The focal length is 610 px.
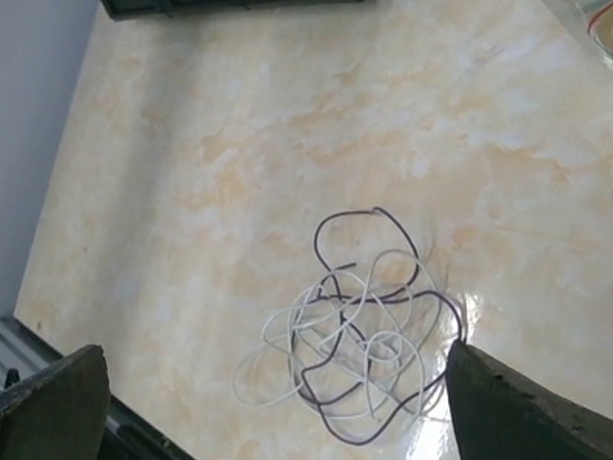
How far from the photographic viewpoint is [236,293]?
0.461 m

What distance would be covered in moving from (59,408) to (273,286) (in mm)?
325

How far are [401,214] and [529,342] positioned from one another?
0.365ft

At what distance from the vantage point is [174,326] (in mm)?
505

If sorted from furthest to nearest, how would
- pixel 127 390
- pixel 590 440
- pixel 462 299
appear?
pixel 127 390 > pixel 462 299 > pixel 590 440

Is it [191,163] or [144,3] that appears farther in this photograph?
[144,3]

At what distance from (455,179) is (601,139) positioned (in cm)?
8.0

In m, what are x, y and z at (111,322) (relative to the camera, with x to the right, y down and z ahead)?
(-0.190, 0.090, 0.578)

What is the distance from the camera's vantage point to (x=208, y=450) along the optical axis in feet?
1.452

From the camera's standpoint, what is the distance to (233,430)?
1.409 ft

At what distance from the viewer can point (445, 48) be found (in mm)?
380

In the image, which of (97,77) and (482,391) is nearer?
(482,391)

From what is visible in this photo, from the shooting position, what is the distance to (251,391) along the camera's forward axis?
0.425 metres

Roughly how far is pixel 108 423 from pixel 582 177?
448 mm

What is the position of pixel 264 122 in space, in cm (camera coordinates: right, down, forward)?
(-3.4, -8.5, 48.5)

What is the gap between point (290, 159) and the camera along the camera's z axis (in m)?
0.454

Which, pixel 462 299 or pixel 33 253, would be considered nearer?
pixel 462 299

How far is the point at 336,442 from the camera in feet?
1.198

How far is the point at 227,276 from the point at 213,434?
0.122 metres

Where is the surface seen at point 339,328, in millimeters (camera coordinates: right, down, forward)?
(21, 63, 381)

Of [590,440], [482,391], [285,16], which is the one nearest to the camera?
[590,440]

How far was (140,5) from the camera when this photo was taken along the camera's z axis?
605mm

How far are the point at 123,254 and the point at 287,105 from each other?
0.772 ft
